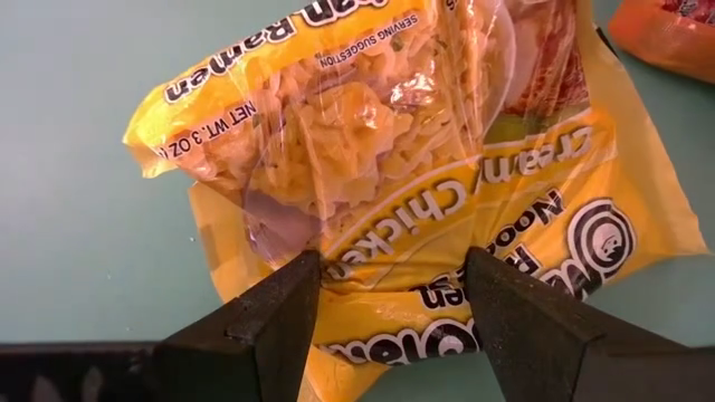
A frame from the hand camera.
offset fingertips→the packet at pixel (661, 29), gripper frame, all three axes
A rough figure will do.
Answer:
The fingertips will meet the packet at pixel (661, 29) after a gripper-frame move of 84 millimeters right, 69 millimeters up and 28 millimeters forward.
